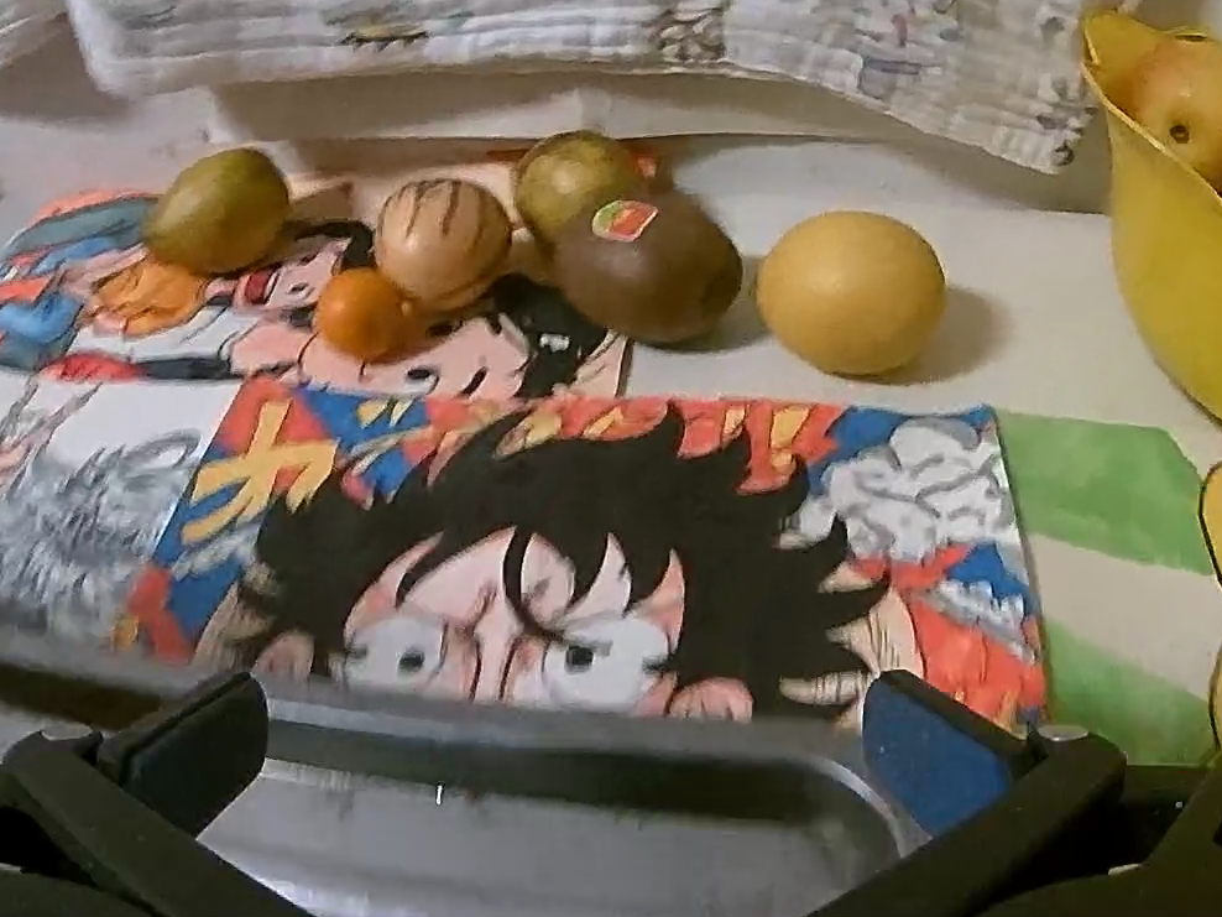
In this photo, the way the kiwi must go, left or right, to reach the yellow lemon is right.
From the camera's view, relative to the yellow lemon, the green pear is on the left.
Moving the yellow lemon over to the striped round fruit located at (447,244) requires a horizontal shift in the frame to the left.
